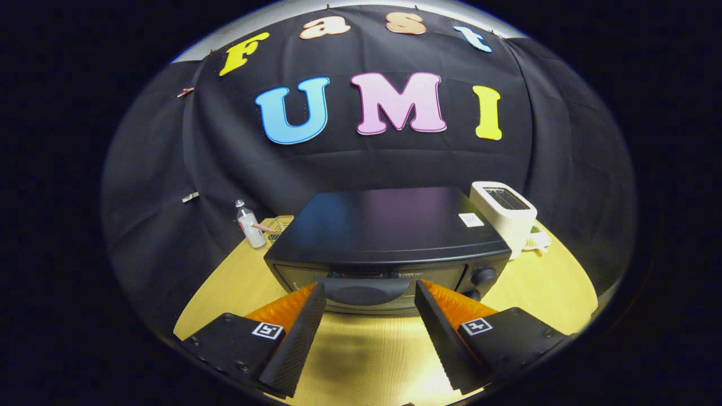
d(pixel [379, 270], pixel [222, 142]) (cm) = 89.4
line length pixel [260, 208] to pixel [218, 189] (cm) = 27.0
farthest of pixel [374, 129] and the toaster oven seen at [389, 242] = pixel [374, 129]
